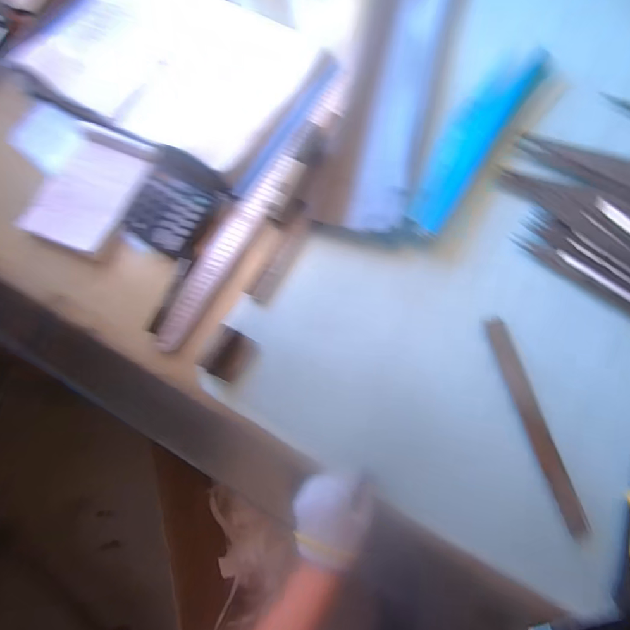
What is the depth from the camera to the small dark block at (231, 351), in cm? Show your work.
Edge pixels: (243, 334), (215, 379)
Actual size across the view ≈ 7.5 cm
Size in pixels = sqrt((243 - 215)^2 + (379 - 334)^2) = 53 px
Focal length ≈ 410 px
Depth = focal length * actual size / size in pixels = 410 * 7.5 / 53 = 58.0 cm
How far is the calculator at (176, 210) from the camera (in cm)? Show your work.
Edge pixels: (201, 161), (151, 249)
Actual size across the view ≈ 15.5 cm
Size in pixels = sqrt((201 - 151)^2 + (249 - 161)^2) = 101 px
Depth = focal length * actual size / size in pixels = 410 * 15.5 / 101 = 62.9 cm
